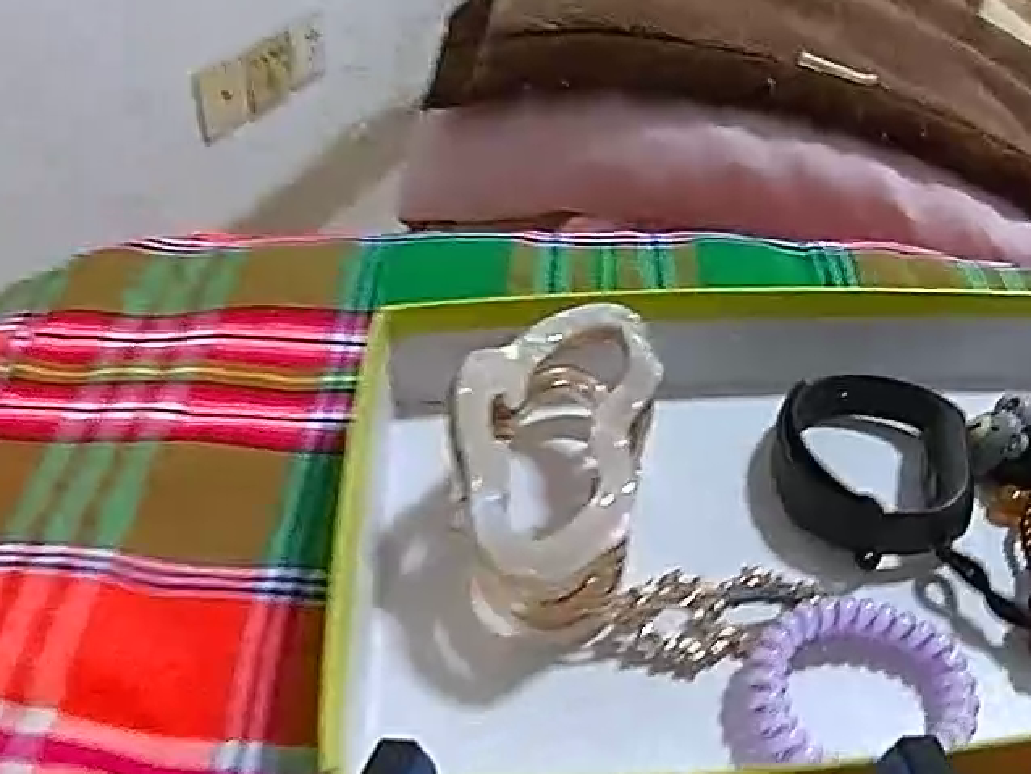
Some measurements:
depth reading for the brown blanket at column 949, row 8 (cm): 60
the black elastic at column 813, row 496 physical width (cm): 5
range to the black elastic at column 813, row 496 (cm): 25
